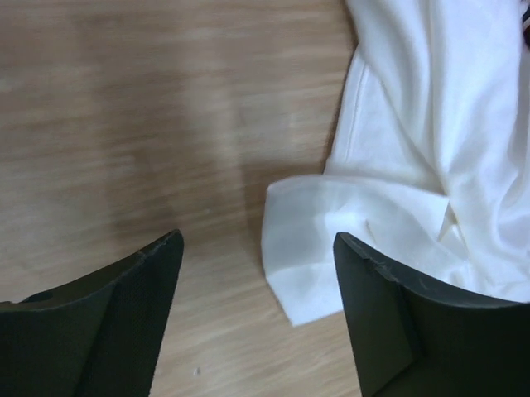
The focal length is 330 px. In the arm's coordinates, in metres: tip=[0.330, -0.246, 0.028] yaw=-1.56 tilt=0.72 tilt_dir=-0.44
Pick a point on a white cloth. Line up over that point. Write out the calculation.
White cloth: at (424, 179)
Where the gripper would land: (247, 229)
Gap right in the image ~ 0.099 m
Gap up in the image ~ 0.021 m
Image right, in the arm's axes = (cos(yaw), sin(yaw)) = (cos(-1.56), sin(-1.56)) = (0.011, -1.000)
Image up, in the arm's axes = (-sin(yaw), cos(yaw)) = (1.000, 0.011)
Move = gap right * image right + gap up * image up = 0.099 * (0.011, -1.000) + 0.021 * (1.000, 0.011) = (0.022, -0.099) m
New position = tip + move = (0.330, -0.246) + (0.022, -0.099) = (0.352, -0.345) m
Length of the move = sqrt(0.022**2 + (-0.099)**2) = 0.101 m
Already lined up (within 0.02 m)? 0.101 >= 0.02, so no
